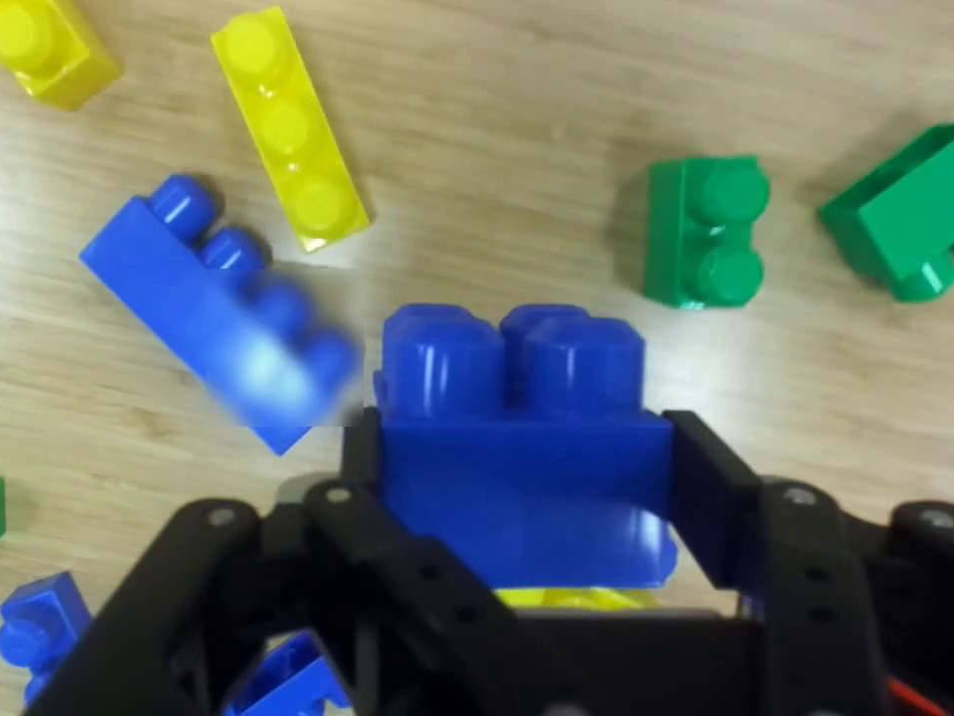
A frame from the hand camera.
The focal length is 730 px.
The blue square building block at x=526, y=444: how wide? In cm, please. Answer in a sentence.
The width across the blue square building block at x=526, y=444 works out to 6.0 cm.

